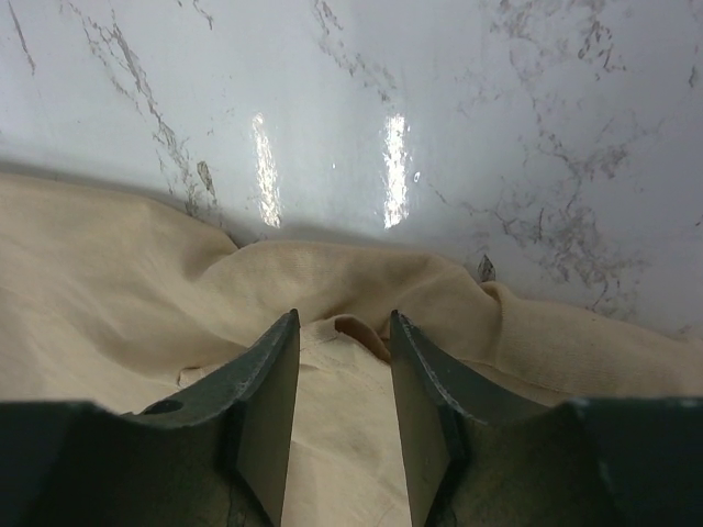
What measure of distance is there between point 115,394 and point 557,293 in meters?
0.320

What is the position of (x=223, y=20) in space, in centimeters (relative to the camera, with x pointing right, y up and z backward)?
(-4.7, 9.0, -15.8)

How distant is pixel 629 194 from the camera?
0.119 m

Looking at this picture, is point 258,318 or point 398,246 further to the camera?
point 258,318

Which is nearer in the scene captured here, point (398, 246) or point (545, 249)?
point (545, 249)

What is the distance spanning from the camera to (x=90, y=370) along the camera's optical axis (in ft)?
1.075

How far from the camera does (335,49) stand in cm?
14.2

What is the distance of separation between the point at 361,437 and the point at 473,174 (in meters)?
0.119

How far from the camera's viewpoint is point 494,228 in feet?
0.462

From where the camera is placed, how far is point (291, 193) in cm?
17.4

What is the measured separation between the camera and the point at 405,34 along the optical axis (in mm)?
130

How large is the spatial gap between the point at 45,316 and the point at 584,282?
37.0cm

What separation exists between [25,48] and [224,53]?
0.133 meters

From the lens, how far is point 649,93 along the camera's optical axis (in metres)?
0.108

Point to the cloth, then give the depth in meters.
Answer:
(110,286), 0.243 meters

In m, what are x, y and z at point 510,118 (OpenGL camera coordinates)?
(0.047, 0.043, -0.126)

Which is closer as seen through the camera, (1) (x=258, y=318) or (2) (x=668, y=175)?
(2) (x=668, y=175)

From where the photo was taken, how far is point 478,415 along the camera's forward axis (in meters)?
0.066
